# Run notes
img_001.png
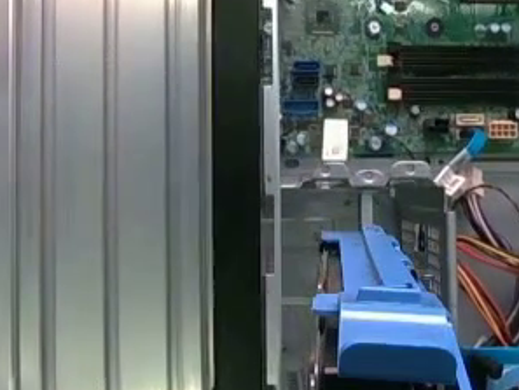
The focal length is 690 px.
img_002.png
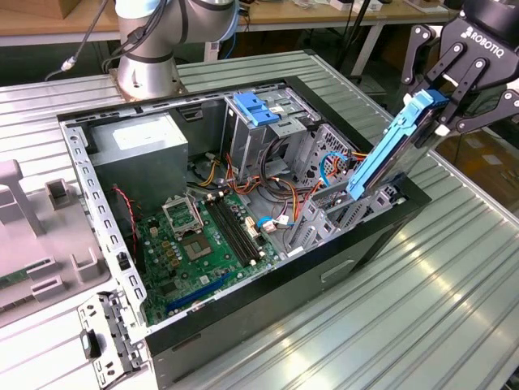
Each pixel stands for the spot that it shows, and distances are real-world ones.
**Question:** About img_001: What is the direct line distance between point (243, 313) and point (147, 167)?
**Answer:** 200 millimeters

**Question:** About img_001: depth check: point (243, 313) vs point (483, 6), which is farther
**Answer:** point (483, 6)

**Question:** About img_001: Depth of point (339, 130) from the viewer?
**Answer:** 371 millimeters

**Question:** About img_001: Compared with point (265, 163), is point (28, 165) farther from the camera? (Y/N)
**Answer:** Y

